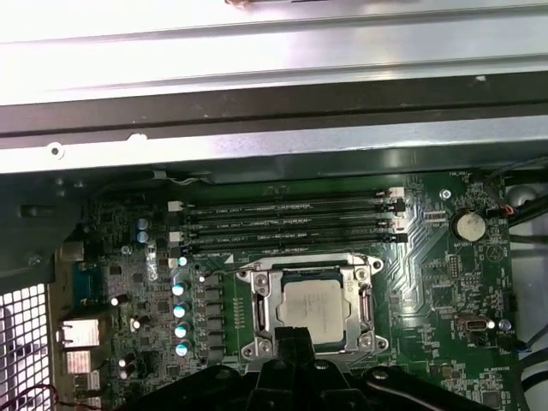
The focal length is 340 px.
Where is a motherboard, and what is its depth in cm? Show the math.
Position in the image: (390, 265)
Edges: (74, 290), (511, 290)
Size in pixels = 511 − 74 = 437 px
Real size ≈ 30.4 cm
Distance from the camera = focal length × real size ÷ size in pixels = 340 × 30.4 ÷ 437 = 23.7 cm
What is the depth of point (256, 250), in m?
0.239
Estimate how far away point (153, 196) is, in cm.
24.1
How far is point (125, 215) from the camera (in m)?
0.241
